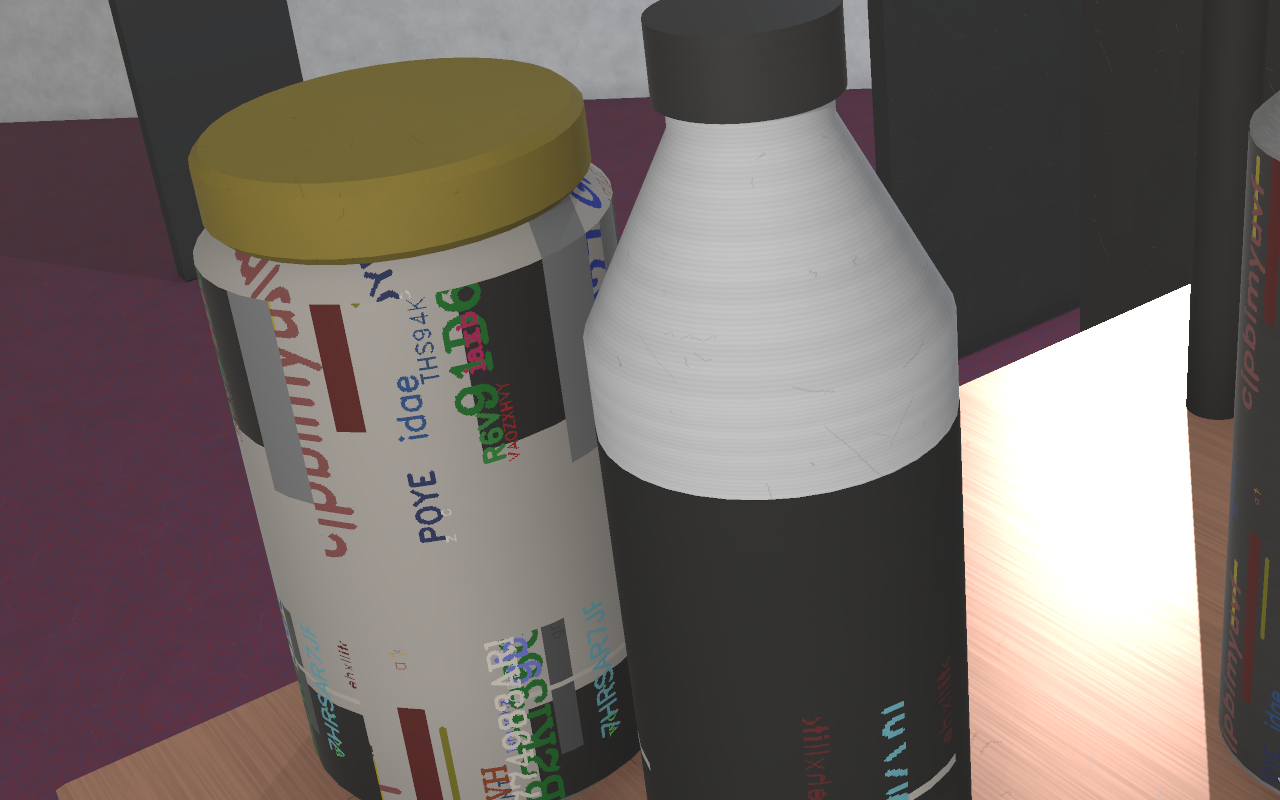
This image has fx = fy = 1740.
How far off is the bottle at 779,434 from the jar at 425,418? Use inches.
3.0
Tell me how far into the scene the bottle at 779,434 sits, measured from the camera. Use inches.
10.1
What depth does the camera see the surface at 387,564 at? Use inches.
12.6
What's the as-the-crow-flies distance from the surface at 256,417 to the surface at 387,564? Use inches.
1.4
closer to camera: the surface at 109,53 or the surface at 428,794?
surface at 428,794
